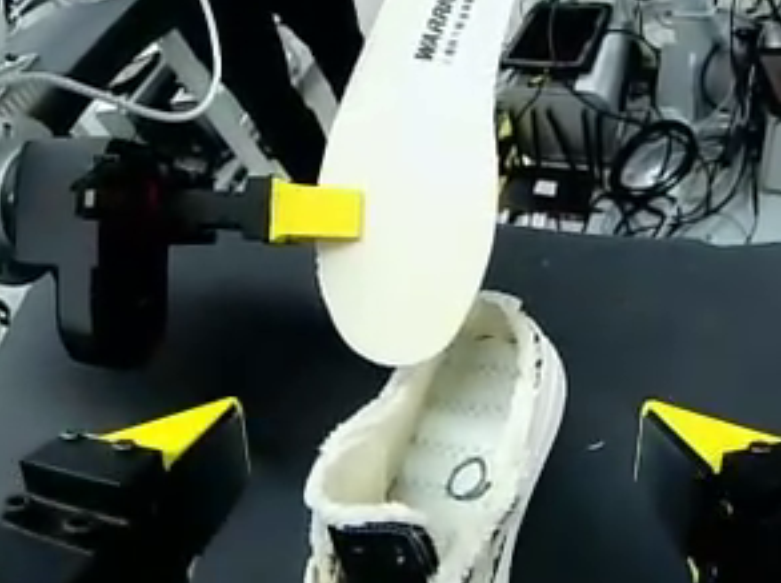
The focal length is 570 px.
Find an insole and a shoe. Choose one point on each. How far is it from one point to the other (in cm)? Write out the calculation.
Insole: pixel (414, 145), depth ≈ 24.7 cm
Shoe: pixel (419, 485), depth ≈ 28.0 cm
Offset across the image ≈ 17.8 cm
Depth offset = 28.0 - 24.7 = 3.3 cm
Total distance = √(offset across the image² + depth offset²) = √(17.8² + 3.3²) = 18.1 cm
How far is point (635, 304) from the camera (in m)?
0.31
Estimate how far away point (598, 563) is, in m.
0.23
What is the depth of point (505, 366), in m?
0.30
